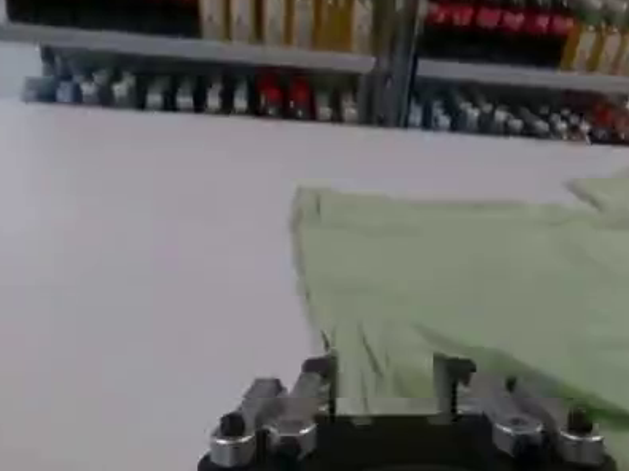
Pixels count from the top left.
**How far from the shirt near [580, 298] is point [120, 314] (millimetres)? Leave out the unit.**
347

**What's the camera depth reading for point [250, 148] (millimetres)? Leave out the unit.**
604

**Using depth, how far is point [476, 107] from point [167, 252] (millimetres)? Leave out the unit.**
1322

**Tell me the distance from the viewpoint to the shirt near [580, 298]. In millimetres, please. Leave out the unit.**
410

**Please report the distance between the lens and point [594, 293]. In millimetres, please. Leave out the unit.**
418

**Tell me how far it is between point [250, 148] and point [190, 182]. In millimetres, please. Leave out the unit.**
105

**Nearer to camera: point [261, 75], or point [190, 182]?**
point [190, 182]

